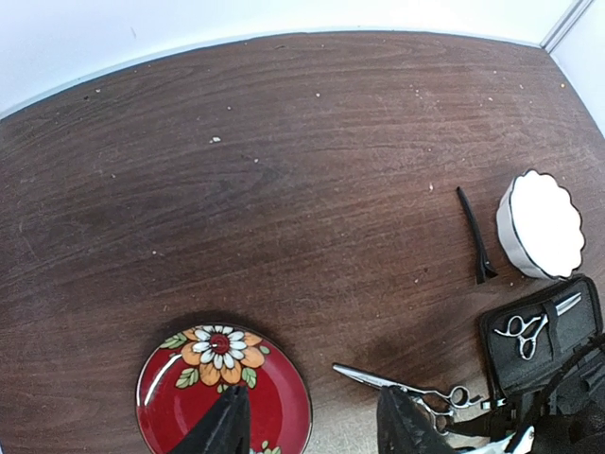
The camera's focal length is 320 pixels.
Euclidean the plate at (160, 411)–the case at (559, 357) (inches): 17.6
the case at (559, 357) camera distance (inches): 11.4
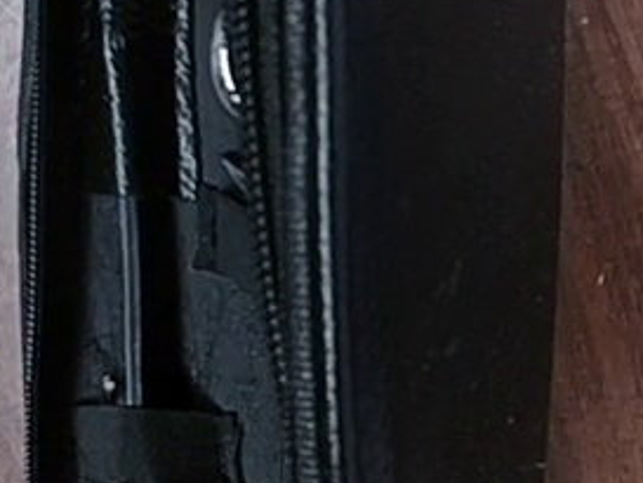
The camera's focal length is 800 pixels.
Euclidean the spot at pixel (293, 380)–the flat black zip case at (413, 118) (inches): 1.3
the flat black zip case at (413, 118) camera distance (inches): 3.6
